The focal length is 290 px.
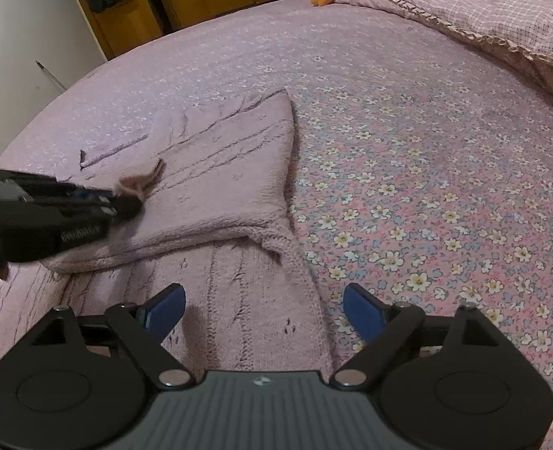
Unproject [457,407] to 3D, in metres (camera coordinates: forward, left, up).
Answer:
(0.043, -0.036, -0.036)

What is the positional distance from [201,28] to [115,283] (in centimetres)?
112.0

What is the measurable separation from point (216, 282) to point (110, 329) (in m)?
0.098

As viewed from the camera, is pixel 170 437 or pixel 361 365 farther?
pixel 361 365

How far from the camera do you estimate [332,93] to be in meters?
0.293

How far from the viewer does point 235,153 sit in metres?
0.242

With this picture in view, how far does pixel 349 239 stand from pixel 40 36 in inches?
126.35

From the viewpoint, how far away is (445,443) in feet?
0.115

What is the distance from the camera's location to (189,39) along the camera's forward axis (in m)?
0.820

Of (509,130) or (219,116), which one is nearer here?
(509,130)

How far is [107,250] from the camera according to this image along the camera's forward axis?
20.1 cm

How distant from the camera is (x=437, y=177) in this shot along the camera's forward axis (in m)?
0.187

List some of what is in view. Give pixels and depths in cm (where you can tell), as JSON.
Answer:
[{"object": "flowered pink bedspread", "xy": [424, 168], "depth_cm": 19.6}, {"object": "lilac knitted sweater", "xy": [224, 192], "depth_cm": 20.9}, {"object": "white wall", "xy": [5, 28]}]

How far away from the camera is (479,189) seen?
17.2 cm

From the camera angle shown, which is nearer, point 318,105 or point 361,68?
point 318,105

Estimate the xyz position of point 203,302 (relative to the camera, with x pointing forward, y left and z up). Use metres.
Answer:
(0.165, 0.042, -0.044)

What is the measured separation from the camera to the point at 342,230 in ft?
0.583

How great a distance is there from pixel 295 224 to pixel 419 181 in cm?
9.2
